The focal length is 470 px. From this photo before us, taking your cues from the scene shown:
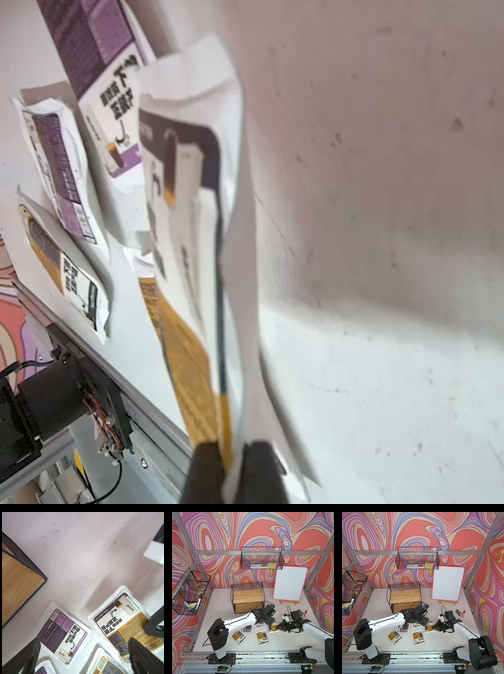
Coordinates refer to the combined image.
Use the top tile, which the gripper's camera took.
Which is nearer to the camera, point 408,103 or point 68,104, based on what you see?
point 408,103

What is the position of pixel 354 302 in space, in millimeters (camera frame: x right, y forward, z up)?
(33, 154, -14)

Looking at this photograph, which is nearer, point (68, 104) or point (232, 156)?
point (232, 156)

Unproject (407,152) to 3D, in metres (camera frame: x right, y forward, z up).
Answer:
(0.039, 0.117, 0.024)

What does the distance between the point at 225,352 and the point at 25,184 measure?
42.4cm

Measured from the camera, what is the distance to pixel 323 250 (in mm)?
155

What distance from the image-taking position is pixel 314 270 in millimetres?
164

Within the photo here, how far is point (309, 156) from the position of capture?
0.469 feet

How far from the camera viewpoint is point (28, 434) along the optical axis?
494mm

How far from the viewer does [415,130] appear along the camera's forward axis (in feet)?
0.37

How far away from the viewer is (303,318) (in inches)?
7.06

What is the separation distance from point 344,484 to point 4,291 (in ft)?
2.33

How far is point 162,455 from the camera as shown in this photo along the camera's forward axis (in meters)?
0.42

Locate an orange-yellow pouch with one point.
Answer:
[194, 363]

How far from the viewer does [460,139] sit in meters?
0.10

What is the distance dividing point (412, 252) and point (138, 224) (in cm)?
17.7

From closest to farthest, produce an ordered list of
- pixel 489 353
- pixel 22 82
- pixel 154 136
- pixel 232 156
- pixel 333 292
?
1. pixel 232 156
2. pixel 154 136
3. pixel 489 353
4. pixel 333 292
5. pixel 22 82

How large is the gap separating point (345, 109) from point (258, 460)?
0.08 metres
